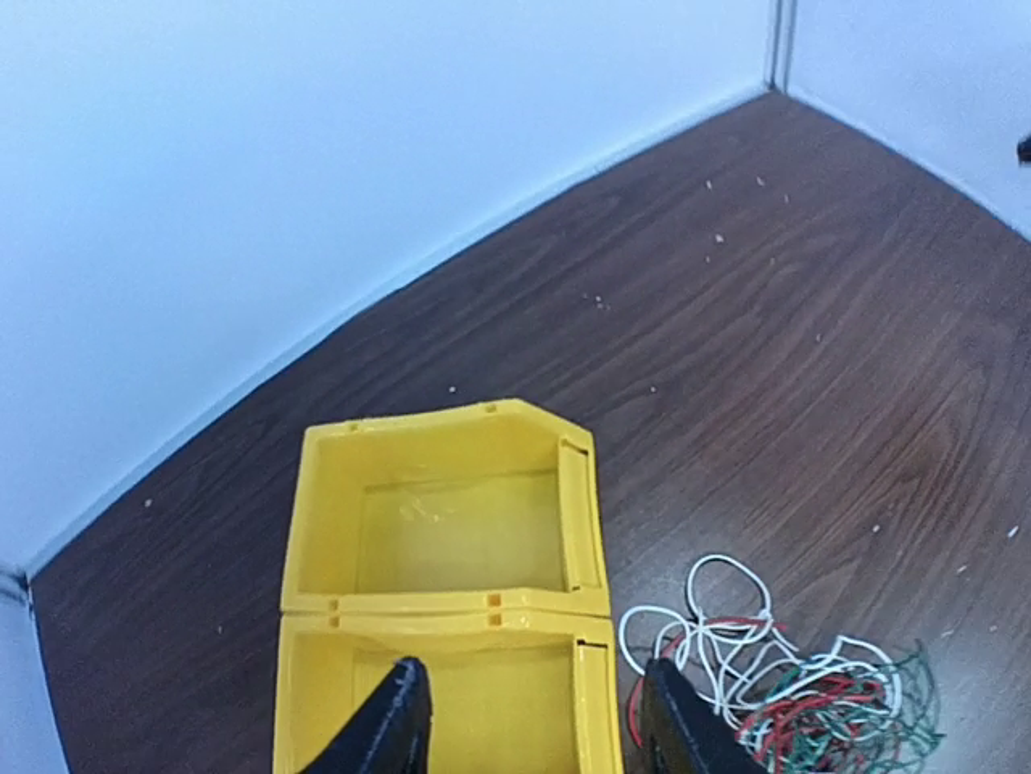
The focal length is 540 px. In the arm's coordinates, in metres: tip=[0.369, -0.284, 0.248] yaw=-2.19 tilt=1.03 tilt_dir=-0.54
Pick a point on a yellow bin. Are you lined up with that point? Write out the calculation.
Yellow bin: pixel (456, 508)
Going straight down, the gripper lands at: (582, 713)
Gap right in the picture ≈ -0.084 m
Gap up in the picture ≈ 0.137 m
Picture right, in the arm's axes = (cos(yaw), sin(yaw)) = (cos(-2.19), sin(-2.19)) = (-0.580, -0.814)
Picture up, in the arm's axes = (-sin(yaw), cos(yaw)) = (0.814, -0.580)
Move = gap right · picture right + gap up · picture up = -0.084 · (-0.580, -0.814) + 0.137 · (0.814, -0.580) = (0.160, -0.011) m
Goal = tip + move = (0.369, -0.284) + (0.160, -0.011) = (0.529, -0.295) m
Length of the move = √(0.160² + (-0.011)²) = 0.160 m
Lined up (within 0.02 m)? 0.160 ≥ 0.02, so no
